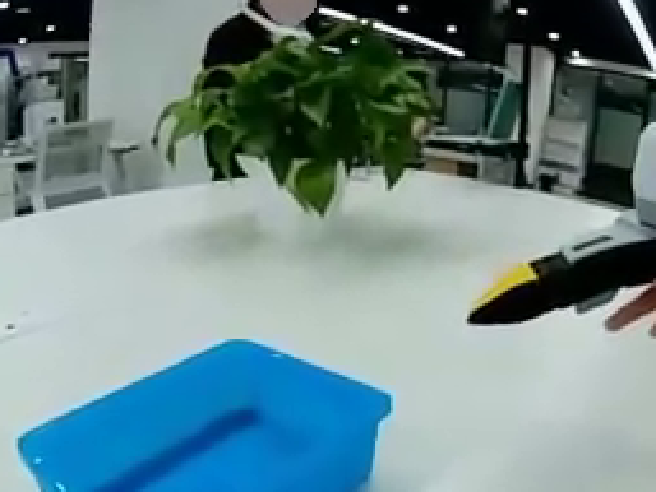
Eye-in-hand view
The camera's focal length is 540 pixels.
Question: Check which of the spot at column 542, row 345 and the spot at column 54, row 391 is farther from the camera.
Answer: The spot at column 542, row 345 is more distant.

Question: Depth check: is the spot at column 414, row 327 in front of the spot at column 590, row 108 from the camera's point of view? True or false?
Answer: True.

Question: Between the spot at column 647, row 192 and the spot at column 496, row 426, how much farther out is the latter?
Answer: Close to 7.8 centimetres.

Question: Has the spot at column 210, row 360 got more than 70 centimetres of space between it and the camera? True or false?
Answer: False.

